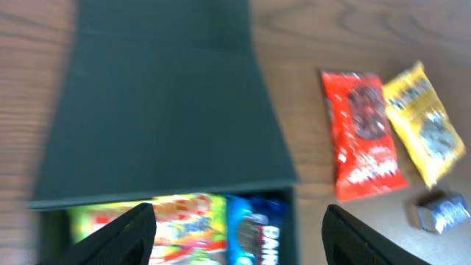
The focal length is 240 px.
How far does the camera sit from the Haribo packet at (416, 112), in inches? 14.2 in
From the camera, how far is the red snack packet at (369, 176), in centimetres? 32.1 cm
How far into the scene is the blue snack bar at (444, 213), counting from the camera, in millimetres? 353 mm
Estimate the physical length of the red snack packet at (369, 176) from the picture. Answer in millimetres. 168 mm
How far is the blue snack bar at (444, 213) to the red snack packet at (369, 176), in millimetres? 148 mm
